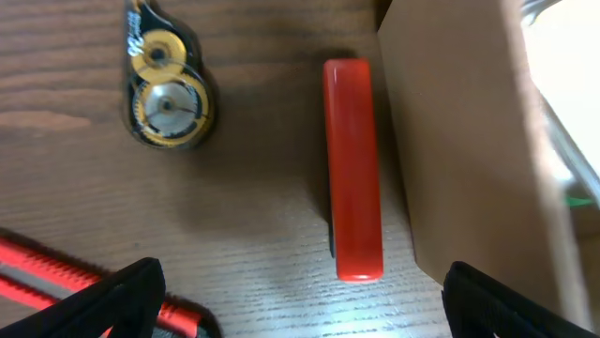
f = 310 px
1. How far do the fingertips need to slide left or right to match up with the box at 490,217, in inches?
2.3 in right.
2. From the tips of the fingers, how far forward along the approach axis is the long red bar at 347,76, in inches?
2.9 in.
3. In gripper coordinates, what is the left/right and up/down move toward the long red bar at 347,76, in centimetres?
2.1 cm right, then 4.9 cm up.
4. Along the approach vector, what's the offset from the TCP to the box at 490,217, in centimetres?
0.7 cm.
